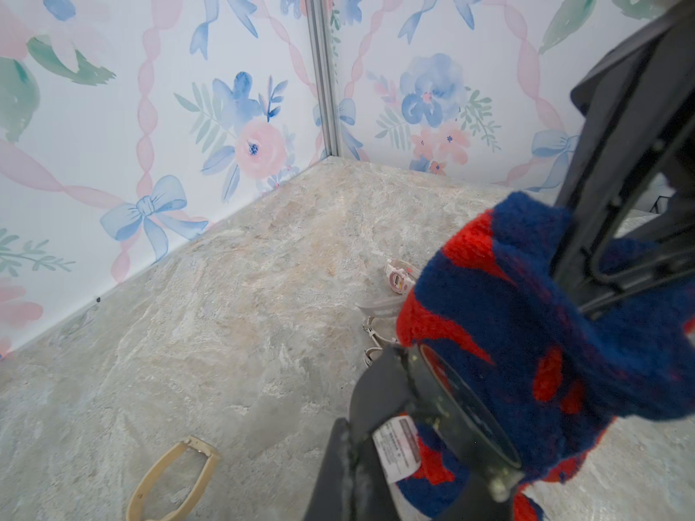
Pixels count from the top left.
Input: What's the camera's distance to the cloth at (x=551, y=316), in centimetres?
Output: About 8.4cm.
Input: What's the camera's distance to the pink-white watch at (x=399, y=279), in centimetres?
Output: About 40.5cm.
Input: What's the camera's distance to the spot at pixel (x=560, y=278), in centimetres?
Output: About 8.9cm.
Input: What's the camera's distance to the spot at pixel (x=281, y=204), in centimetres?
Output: About 62.2cm.
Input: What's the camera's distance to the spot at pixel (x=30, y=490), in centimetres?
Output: About 26.3cm.
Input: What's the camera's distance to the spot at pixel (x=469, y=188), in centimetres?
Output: About 59.3cm.
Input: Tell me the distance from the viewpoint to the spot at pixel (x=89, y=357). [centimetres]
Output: About 37.2cm.
